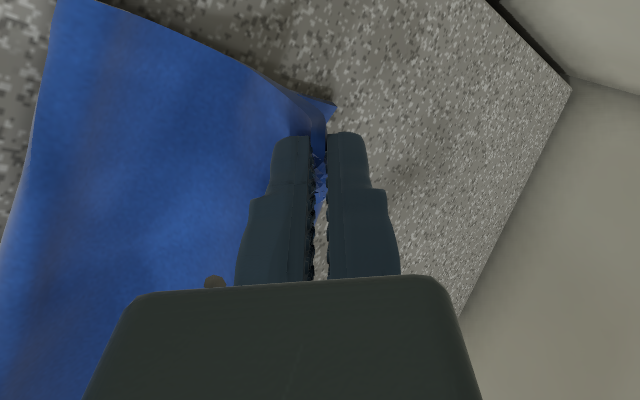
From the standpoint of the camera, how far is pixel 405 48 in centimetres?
28.3

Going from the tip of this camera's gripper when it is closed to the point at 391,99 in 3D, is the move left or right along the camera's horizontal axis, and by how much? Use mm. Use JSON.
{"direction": "right", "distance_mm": 39}

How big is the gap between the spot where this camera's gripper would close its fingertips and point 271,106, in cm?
2.9

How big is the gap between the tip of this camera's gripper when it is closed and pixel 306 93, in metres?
0.087

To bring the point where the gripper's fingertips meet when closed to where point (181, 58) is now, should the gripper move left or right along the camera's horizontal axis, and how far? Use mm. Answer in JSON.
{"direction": "left", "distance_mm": 47}

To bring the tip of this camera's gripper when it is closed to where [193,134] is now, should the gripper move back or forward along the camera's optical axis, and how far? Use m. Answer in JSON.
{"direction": "forward", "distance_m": 0.027}

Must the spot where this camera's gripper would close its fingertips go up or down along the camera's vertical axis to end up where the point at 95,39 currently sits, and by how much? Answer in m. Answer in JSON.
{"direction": "up", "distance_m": 0.034}

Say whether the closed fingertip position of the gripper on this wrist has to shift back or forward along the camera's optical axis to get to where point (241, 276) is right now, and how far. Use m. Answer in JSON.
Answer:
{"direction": "back", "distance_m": 0.063}

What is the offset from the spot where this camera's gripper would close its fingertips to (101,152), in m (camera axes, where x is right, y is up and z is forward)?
(-0.073, 0.003, 0.010)

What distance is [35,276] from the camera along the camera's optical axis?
176 mm

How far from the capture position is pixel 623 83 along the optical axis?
1.384 feet

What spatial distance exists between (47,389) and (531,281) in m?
0.401

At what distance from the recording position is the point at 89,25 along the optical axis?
15.4 centimetres

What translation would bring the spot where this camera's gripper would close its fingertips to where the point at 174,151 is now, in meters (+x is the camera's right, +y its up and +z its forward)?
(-0.053, 0.005, 0.027)

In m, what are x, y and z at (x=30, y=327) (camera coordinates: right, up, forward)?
(-0.099, -0.043, 0.182)

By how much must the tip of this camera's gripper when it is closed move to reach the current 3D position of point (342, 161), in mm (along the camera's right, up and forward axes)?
(6, -3, -23)

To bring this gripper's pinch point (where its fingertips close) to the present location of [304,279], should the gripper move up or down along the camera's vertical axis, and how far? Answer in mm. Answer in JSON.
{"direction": "down", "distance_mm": 29}

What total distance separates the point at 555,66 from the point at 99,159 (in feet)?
1.347

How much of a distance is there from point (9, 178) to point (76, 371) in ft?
0.269

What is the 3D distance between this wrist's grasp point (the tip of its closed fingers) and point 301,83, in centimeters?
8.4
